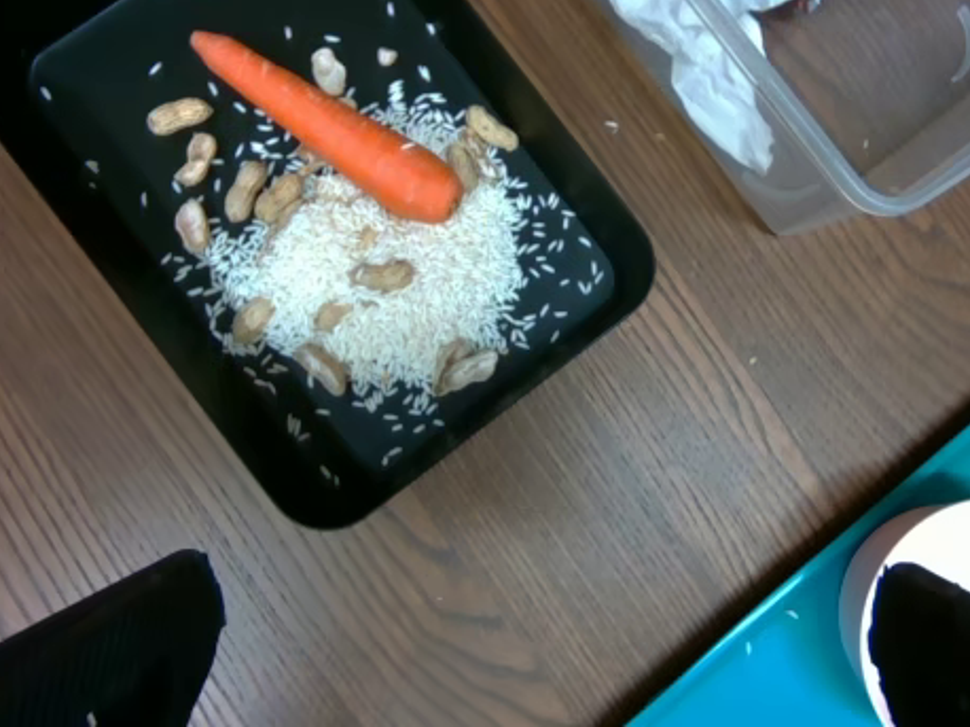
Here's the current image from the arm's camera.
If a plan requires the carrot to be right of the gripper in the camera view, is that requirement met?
No.
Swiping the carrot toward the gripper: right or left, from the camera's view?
Right.
